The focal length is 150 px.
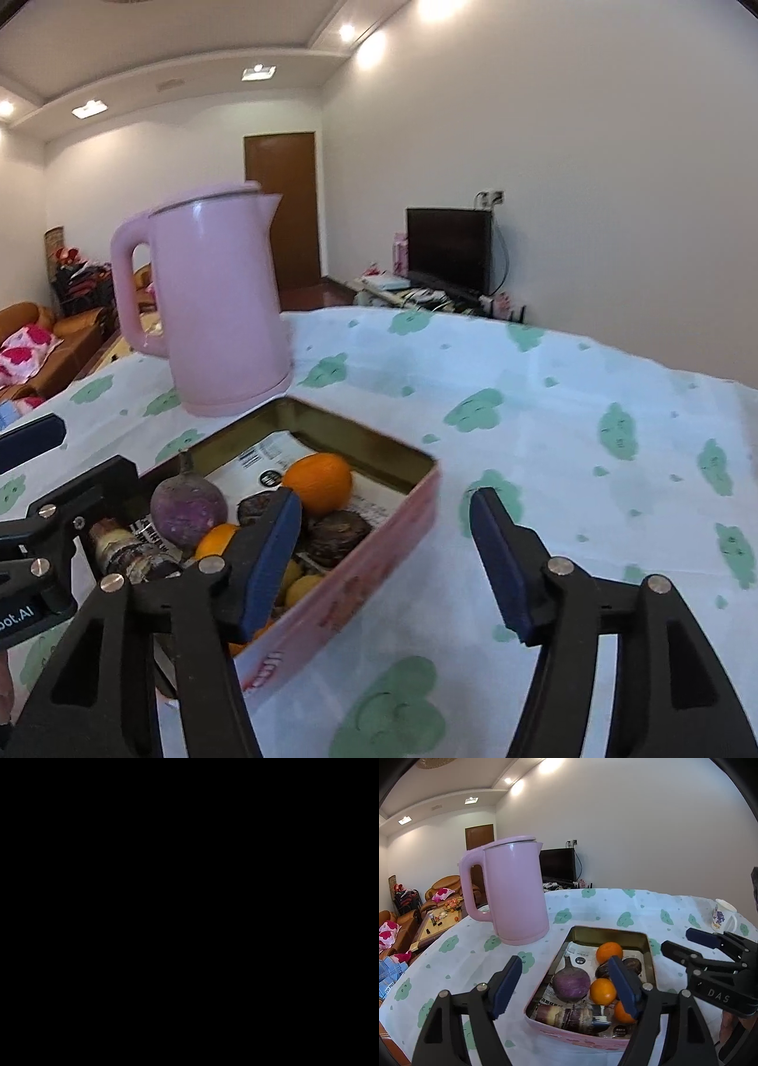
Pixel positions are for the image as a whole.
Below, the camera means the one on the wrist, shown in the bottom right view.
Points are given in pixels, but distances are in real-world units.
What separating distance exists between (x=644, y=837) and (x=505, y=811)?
3.28 meters

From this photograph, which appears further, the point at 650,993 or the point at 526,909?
the point at 526,909

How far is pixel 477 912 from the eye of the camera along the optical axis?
279 millimetres

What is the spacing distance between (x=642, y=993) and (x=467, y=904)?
328 mm

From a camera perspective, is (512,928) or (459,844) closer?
(512,928)

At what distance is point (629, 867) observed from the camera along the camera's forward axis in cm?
132.8

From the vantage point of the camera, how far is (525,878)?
0.27 metres

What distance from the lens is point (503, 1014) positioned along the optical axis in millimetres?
161

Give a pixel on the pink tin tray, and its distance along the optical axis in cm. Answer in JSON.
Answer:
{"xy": [568, 1040], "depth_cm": 11.6}

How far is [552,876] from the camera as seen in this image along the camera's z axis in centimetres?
204.0

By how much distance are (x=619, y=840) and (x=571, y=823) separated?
730 millimetres

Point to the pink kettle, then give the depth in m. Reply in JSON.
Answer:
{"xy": [511, 895], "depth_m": 0.271}

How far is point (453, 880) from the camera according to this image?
2713 millimetres

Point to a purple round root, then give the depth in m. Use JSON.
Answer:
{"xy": [571, 983], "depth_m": 0.164}

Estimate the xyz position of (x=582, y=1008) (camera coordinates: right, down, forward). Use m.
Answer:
(0.019, 0.097, 0.137)

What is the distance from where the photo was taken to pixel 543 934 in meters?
0.34

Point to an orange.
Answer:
[609,953]

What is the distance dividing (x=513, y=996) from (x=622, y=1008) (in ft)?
0.52

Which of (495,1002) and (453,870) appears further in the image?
(453,870)

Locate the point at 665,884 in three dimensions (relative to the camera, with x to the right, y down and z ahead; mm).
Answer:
(962, -340, 1110)

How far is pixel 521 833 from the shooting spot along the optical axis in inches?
96.39

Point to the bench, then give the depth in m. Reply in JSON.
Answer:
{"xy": [457, 962], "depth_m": 0.241}
